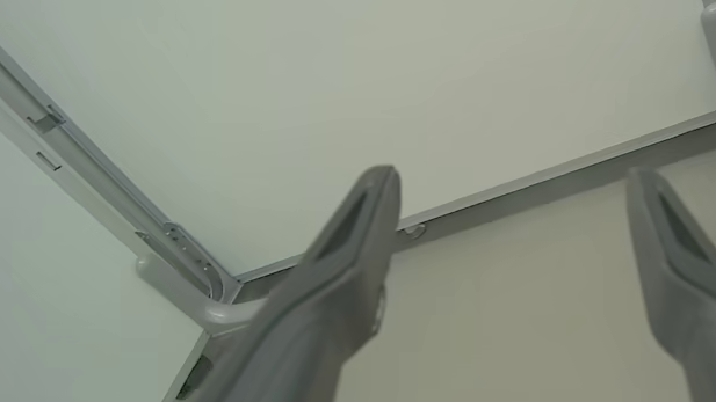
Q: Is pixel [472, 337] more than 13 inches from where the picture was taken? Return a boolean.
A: true
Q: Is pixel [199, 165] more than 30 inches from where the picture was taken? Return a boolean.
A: true
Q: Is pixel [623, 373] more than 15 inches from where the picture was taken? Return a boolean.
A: true
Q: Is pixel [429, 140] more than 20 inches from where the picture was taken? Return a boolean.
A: true
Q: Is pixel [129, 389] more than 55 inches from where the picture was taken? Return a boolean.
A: false
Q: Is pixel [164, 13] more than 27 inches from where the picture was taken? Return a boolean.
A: true
